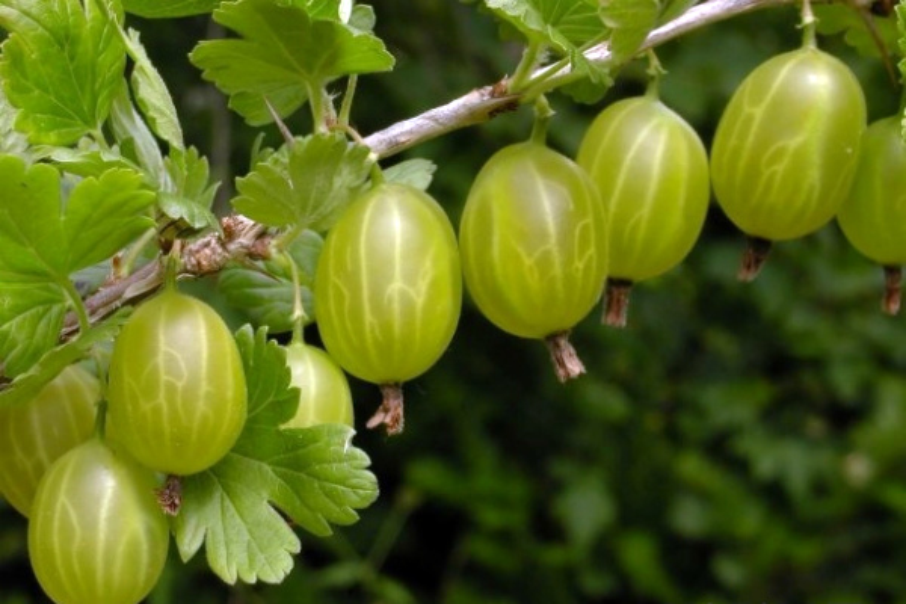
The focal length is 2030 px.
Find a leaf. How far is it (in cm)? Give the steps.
Pixel: (271, 479)
Edges: (234, 582), (283, 352)
Span in pixels = √((283 − 234)² + (582 − 352)²) = 235 px
True span ≈ 2.8 cm
Distance from the camera = focal length × true span ÷ span in pixels = 2030 × 2.8 ÷ 235 = 24.2 cm
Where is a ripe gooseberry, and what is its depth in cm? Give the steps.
Pixel: (390, 292)
Edges: (387, 431), (396, 183)
Span in pixels = √((396 − 387)² + (431 − 183)²) = 248 px
True span ≈ 2.9 cm
Distance from the camera = focal length × true span ÷ span in pixels = 2030 × 2.9 ÷ 248 = 23.7 cm
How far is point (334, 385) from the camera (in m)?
0.245
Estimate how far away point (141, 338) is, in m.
0.230
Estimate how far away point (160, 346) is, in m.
0.229
